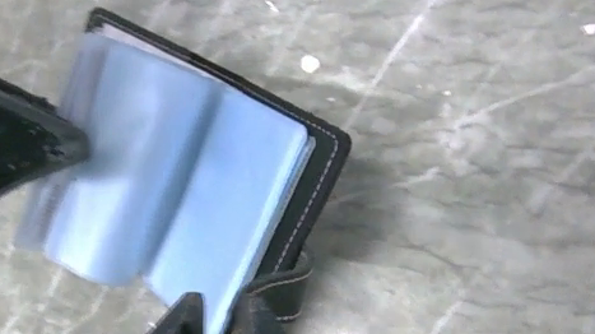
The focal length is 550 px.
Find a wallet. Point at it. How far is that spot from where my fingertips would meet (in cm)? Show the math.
Where the fingertips would meet: at (223, 309), depth ≈ 14.9 cm
Wallet: at (187, 207), depth ≈ 23.6 cm
Forward = object depth - fingertip depth = 23.6 - 14.9 = 8.7 cm
Right of the fingertips ≈ -1.8 cm
Down from the fingertips ≈ -3.3 cm
Distance = √(forward² + right² + down²) = √(8.7² + (-1.8)² + (-3.3)²) = 9.5 cm
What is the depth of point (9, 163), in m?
0.20
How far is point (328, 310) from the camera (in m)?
0.23
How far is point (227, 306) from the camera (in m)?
0.21
